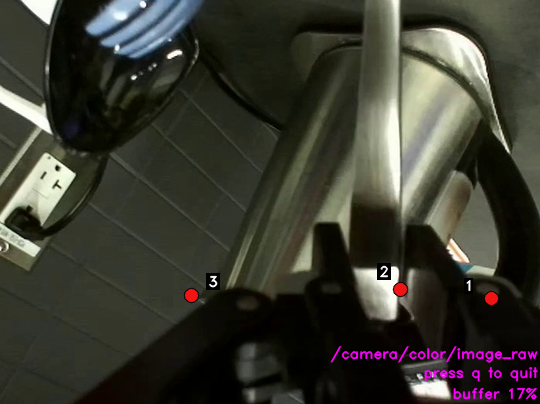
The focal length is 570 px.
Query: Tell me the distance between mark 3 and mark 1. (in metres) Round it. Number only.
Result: 0.50
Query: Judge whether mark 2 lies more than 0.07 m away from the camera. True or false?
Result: True.
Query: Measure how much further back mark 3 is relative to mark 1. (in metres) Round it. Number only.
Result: 0.48
